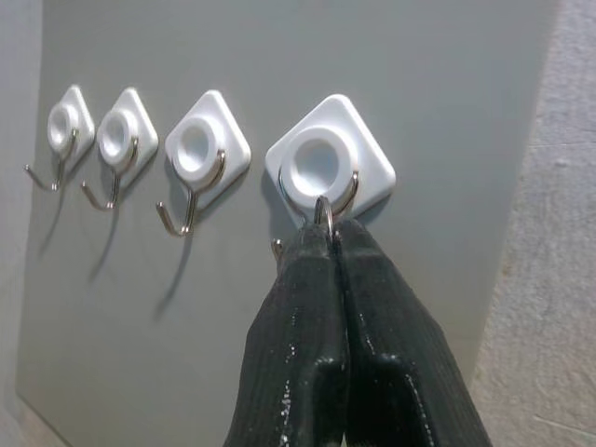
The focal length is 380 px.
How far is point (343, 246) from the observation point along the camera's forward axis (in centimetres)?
8.1

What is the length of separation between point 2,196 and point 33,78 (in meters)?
0.11

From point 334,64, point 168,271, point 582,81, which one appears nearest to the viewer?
point 582,81

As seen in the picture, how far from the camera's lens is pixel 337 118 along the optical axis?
0.13m

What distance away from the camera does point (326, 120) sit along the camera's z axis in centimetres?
13.3

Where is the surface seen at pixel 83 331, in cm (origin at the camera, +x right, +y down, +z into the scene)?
(-13.3, 6.9, 23.1)

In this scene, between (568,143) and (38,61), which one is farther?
(38,61)

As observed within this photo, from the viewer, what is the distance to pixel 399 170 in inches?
4.84

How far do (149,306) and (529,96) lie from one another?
18.7 cm

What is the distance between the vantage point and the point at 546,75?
0.339 ft

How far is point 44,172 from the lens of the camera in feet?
0.88

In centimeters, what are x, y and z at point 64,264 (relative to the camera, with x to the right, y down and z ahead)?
(-15.3, 3.0, 24.5)

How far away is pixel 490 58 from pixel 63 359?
28.6 cm

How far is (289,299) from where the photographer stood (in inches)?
2.57

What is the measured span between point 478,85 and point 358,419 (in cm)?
9.8

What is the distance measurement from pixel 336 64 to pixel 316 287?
9.4cm

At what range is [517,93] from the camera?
10.7 cm

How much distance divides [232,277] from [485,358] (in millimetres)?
101

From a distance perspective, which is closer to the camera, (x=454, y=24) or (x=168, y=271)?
(x=454, y=24)

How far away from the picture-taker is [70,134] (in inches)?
8.95

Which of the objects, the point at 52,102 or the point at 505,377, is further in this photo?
the point at 52,102

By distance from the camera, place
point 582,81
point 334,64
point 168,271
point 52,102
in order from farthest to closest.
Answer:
point 52,102, point 168,271, point 334,64, point 582,81

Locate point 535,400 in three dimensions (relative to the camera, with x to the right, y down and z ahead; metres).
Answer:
(0.069, 0.053, 0.109)
